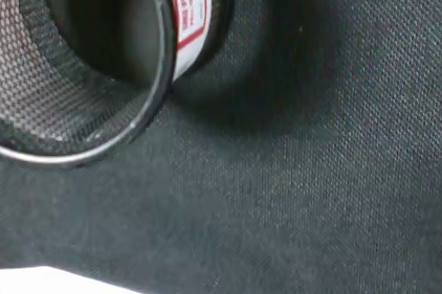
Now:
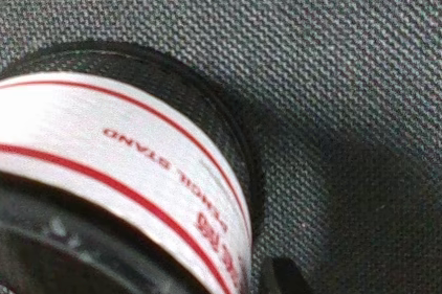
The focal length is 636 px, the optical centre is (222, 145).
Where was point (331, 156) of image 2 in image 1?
out of view
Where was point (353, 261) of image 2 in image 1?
[332, 60]
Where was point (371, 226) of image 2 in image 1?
[346, 36]
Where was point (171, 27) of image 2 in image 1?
out of view
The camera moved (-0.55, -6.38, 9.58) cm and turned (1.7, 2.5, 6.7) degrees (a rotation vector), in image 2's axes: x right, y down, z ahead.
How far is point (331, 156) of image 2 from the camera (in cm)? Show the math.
In image 1: out of view, so can't triangulate
Depth ~ 16.7 cm
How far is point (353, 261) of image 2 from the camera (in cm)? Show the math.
In image 1: (332, 60)
Lens distortion: small
Corrected for the turn = (332, 60) rotated by (-1.7, -2.5, -6.7) degrees = (294, 69)
Disparity in y = 69 - 261 = -192 px
Pixels from centre = 69 - 145 = -76 px
Depth = (focal length * move down - pixels from centre * move ahead) / disparity = (636 * (-6.38) - (-76) * 9.58) / (-192) = (-4057.68 - (-728.08)) / (-192) = -3329.6 / (-192) = 17.3 cm
